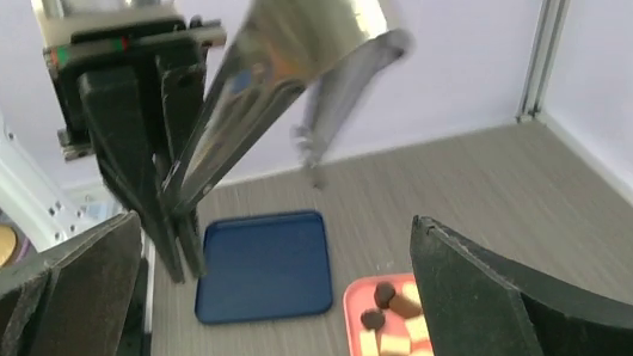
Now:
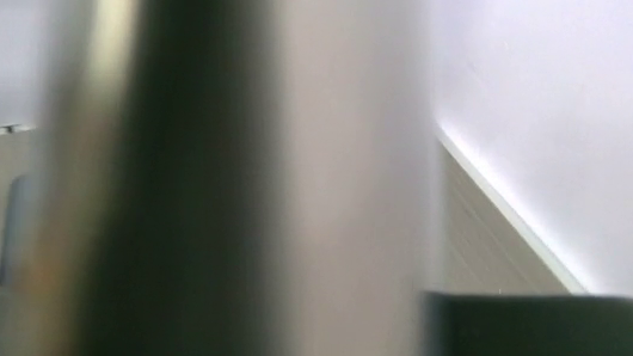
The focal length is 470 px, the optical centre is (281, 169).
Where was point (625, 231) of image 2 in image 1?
out of view
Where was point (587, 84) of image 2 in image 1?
out of view
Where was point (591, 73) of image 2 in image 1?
out of view
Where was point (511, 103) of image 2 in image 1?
out of view
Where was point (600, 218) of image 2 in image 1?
out of view
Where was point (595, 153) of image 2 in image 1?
out of view
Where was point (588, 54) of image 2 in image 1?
out of view
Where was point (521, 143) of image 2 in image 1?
out of view
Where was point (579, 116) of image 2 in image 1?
out of view
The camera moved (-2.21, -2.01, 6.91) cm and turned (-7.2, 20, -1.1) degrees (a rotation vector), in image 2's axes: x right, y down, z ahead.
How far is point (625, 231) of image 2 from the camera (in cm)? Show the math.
In image 1: out of view, so can't triangulate
Depth by eye ≈ 54.2 cm
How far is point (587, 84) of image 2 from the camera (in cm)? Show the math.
In image 1: out of view, so can't triangulate
Depth by eye ≈ 55.2 cm
